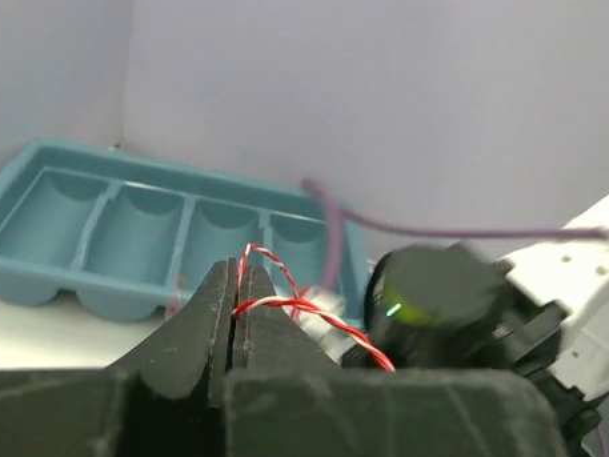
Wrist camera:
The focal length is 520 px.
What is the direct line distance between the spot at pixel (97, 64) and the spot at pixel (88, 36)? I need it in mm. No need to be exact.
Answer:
~60 mm
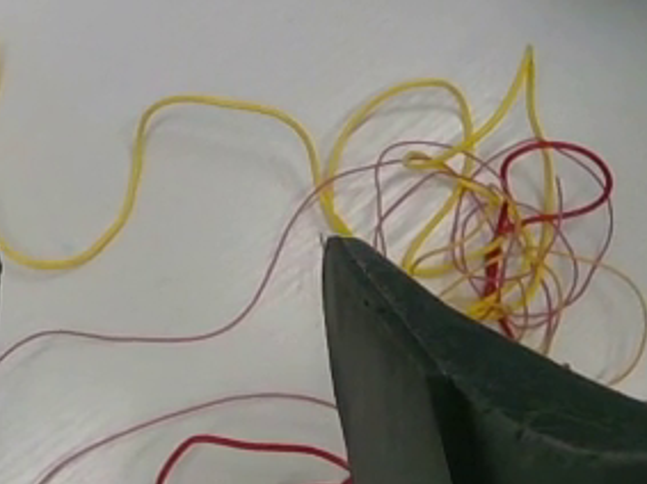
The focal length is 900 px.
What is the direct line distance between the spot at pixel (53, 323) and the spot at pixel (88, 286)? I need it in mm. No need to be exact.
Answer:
~21 mm
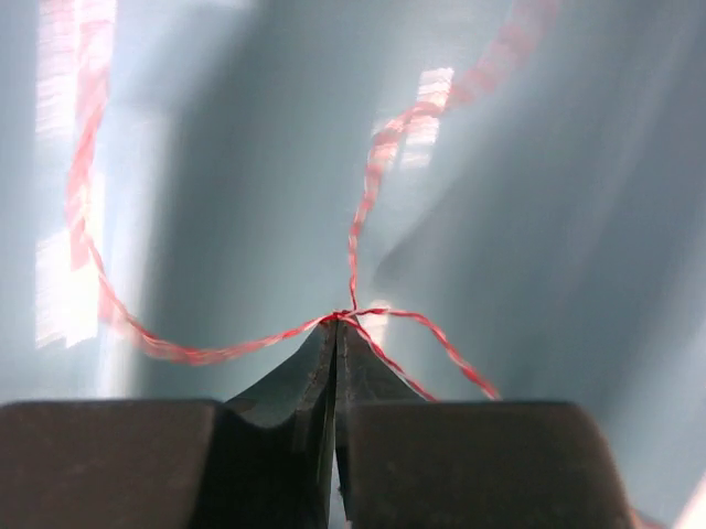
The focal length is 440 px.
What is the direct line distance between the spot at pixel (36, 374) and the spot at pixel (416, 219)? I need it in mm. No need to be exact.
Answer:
~195 mm
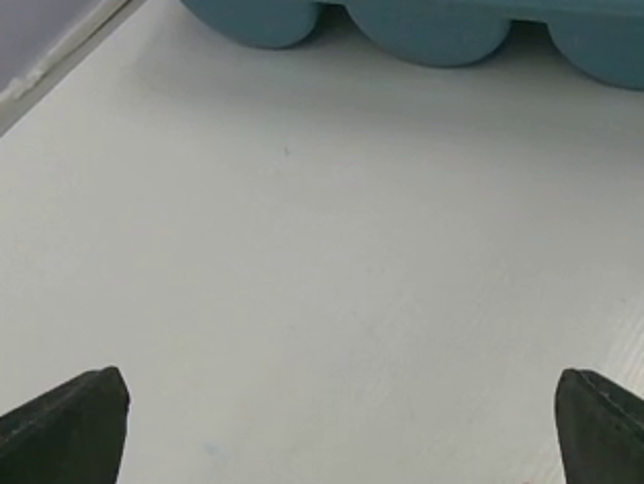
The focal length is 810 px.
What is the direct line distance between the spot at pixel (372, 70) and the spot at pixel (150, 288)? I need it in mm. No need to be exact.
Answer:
~196 mm
